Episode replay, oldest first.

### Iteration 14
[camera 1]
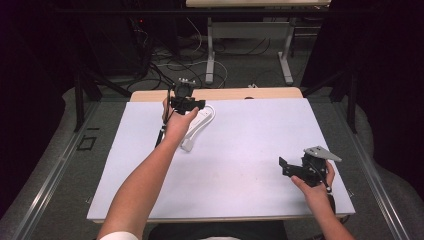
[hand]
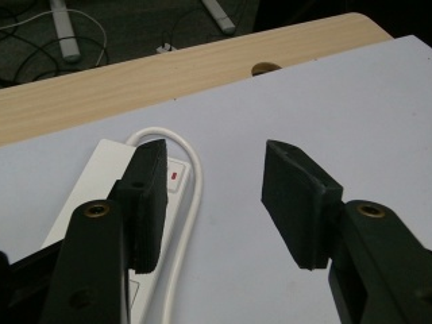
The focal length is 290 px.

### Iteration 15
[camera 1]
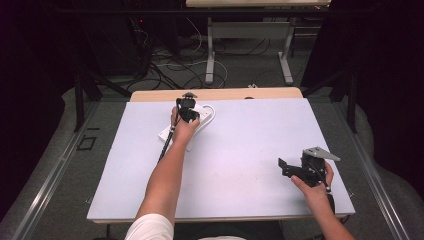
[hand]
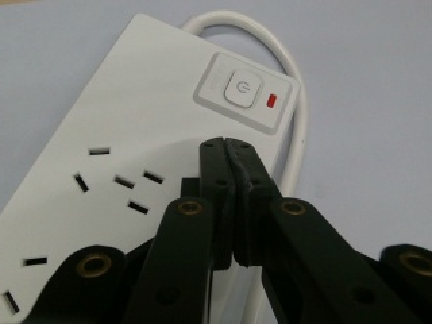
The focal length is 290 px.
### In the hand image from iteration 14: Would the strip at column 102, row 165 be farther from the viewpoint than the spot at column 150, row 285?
Yes.

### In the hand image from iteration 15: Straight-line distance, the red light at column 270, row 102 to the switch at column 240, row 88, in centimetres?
Approximately 1.4 cm.

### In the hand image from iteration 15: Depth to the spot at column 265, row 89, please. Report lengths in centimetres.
Approximately 12.9 cm.

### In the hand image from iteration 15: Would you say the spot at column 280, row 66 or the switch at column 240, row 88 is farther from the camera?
The spot at column 280, row 66.

